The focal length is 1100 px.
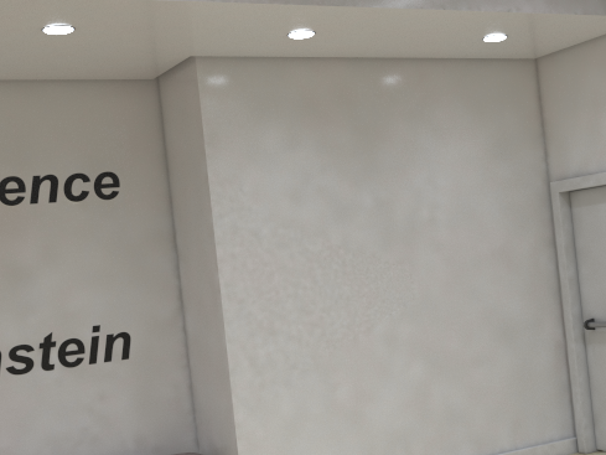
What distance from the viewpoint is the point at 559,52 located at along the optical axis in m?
9.41

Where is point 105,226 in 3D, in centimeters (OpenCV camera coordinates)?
(-153, -1, 877)

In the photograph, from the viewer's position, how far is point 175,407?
8.88 meters

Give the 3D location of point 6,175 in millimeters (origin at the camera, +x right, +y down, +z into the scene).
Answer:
(-2200, -383, 8477)

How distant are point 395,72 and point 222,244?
2107mm

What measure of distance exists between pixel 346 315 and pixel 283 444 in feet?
3.68

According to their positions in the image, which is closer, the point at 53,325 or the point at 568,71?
the point at 53,325

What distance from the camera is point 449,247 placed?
9136 mm

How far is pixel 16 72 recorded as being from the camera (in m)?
8.24

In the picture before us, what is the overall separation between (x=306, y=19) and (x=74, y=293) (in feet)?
9.42

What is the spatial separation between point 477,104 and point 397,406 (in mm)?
2668

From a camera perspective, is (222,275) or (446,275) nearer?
(222,275)

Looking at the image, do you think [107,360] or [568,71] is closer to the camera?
[107,360]

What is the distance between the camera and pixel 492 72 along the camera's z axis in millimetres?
9484

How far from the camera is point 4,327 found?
8.37 metres

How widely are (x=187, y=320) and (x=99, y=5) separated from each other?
10.2ft

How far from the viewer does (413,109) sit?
909 centimetres

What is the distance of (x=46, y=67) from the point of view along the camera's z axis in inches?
321

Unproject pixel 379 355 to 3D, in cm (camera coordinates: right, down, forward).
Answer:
(62, 102, 876)

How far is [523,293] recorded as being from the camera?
9431mm

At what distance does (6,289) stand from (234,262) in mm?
1704
